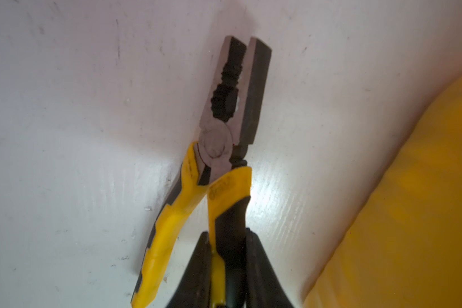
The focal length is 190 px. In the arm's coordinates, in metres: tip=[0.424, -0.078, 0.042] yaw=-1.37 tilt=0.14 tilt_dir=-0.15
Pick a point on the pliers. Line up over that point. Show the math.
Pliers: at (228, 277)
Spot straight below the gripper: (226, 243)
Error right in the image ≈ -0.001 m
Error up in the image ≈ 0.007 m (measured in the arm's xy plane; from this camera angle, the point appears below the landing spot)
Image right, in the arm's axes = (cos(yaw), sin(yaw)) = (cos(-1.37), sin(-1.37)) = (0.199, -0.980)
Image up, in the arm's axes = (-sin(yaw), cos(yaw)) = (0.980, 0.199)
Move = error right × image right + error up × image up = -0.001 × (0.199, -0.980) + 0.007 × (0.980, 0.199) = (0.007, 0.002) m
Target = tip + move = (0.424, -0.078) + (0.007, 0.002) = (0.431, -0.076) m
Length of the move = √(0.007² + 0.002²) = 0.007 m
Lined up before moving (within 0.02 m)? 0.007 < 0.02, so yes
